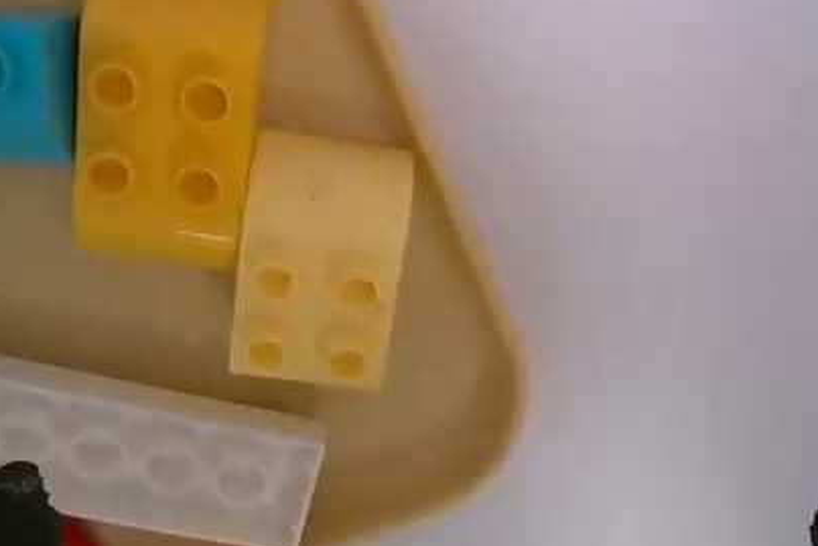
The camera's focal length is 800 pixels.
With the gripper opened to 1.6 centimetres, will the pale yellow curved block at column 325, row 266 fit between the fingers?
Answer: No.
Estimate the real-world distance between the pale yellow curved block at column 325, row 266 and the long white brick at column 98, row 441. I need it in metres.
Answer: Approx. 0.069 metres.
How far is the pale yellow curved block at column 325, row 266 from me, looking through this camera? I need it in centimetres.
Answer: Approx. 15.4 centimetres.
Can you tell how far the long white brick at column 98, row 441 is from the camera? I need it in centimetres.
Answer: Approx. 17.4 centimetres.
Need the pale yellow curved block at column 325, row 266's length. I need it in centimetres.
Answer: Approx. 5.0 centimetres.
